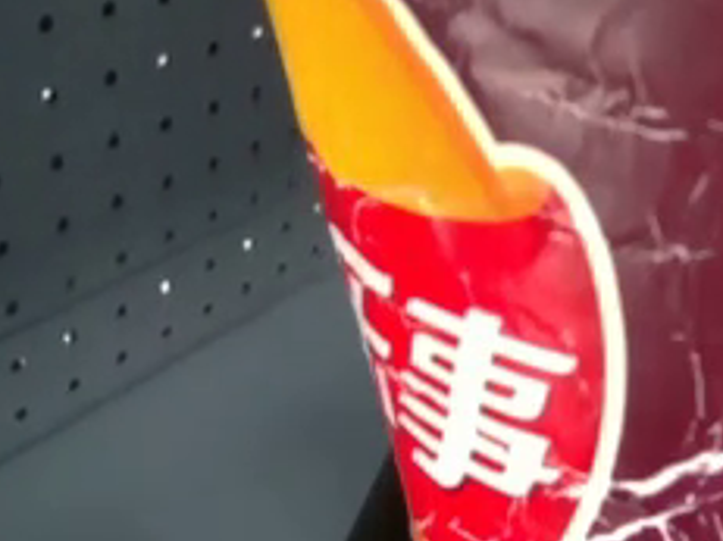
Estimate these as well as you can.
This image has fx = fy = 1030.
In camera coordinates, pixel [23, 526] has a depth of 409 millimeters.
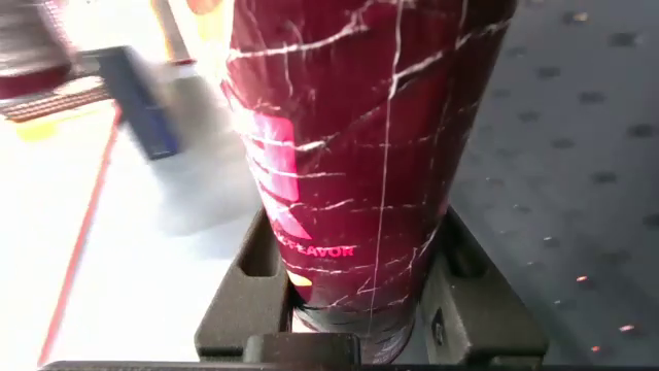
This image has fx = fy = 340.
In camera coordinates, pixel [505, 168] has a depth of 200 millimeters.
